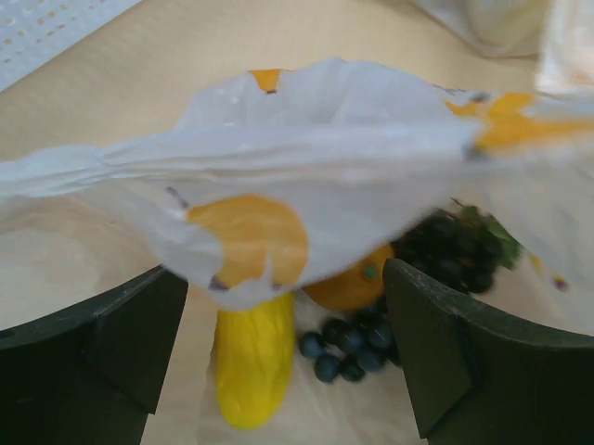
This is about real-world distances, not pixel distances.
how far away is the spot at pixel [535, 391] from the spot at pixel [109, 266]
0.263 meters

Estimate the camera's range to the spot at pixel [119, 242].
0.259 meters

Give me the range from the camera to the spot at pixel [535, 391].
0.057 meters

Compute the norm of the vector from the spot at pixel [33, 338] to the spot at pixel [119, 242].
0.204 meters

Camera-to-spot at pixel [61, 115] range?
0.274 meters

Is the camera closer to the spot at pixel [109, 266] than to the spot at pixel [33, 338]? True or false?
False

